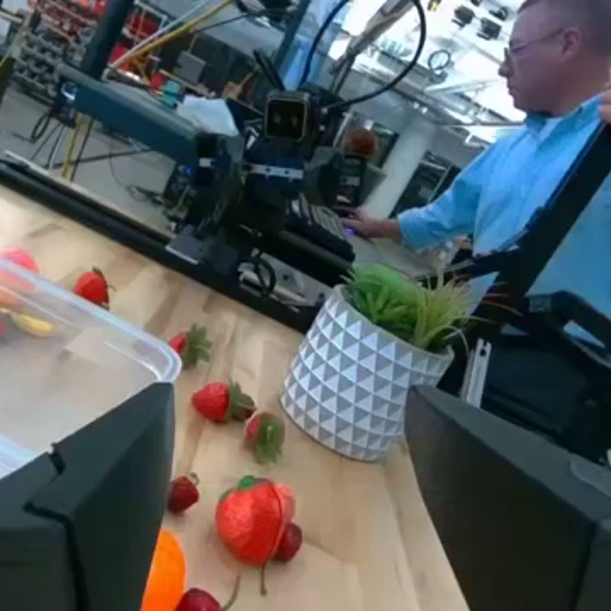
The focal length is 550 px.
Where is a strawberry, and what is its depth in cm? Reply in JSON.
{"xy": [221, 401], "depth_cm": 45.5}
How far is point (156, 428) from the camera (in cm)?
8.8
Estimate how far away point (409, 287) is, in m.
0.457
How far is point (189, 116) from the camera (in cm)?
125.8
